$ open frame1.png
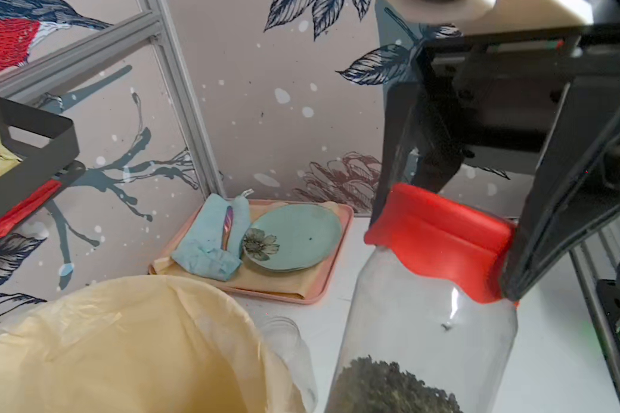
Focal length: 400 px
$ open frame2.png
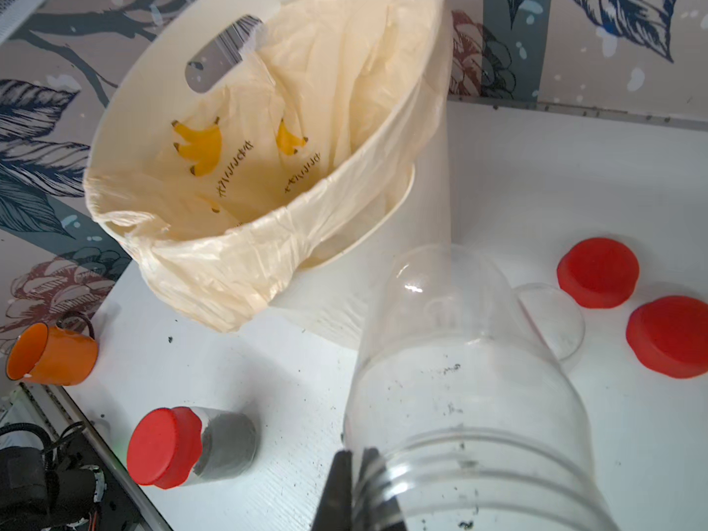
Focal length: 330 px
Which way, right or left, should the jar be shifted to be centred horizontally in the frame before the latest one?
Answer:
left
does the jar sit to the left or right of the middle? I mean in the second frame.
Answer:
left
